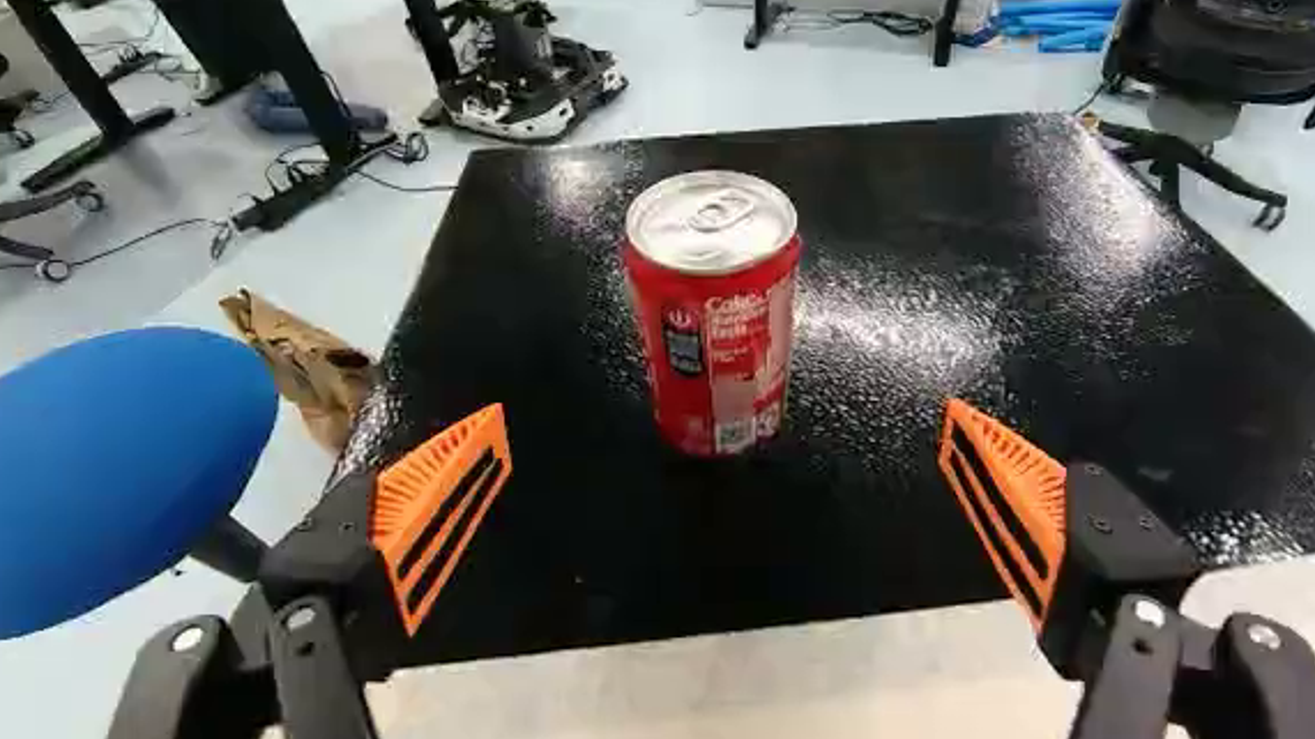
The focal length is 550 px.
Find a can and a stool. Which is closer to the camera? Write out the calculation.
Can: at (715, 323), depth ≈ 17.4 cm
Stool: at (100, 484), depth ≈ 44.8 cm
Comparison: 17.4 < 44.8
Answer: can
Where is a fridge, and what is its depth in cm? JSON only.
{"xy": [897, 240], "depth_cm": 32.7}
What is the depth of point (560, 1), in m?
3.19
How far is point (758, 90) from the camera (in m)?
2.29
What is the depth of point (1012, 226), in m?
0.34
